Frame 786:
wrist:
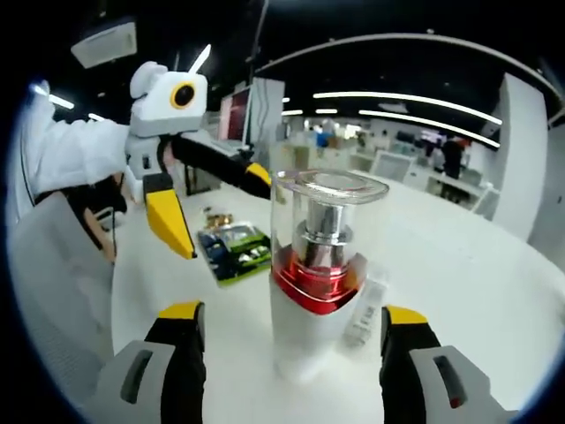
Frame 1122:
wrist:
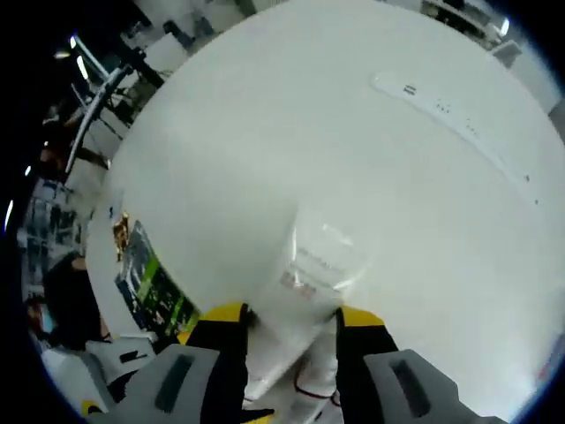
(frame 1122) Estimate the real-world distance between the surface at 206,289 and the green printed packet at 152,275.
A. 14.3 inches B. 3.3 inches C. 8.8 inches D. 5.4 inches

B. 3.3 inches

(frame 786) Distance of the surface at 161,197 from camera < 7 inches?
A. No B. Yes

B. Yes

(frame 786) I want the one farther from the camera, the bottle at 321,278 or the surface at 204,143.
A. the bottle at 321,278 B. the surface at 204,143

B. the surface at 204,143

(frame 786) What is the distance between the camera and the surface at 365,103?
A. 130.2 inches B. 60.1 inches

A. 130.2 inches

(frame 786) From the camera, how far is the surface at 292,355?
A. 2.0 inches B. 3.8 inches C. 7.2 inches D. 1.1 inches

B. 3.8 inches

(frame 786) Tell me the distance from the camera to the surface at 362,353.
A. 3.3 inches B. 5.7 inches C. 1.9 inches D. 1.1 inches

B. 5.7 inches

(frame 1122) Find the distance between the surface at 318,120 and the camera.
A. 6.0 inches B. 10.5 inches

A. 6.0 inches

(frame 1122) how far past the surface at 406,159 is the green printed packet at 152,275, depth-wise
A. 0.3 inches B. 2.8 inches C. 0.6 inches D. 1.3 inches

D. 1.3 inches

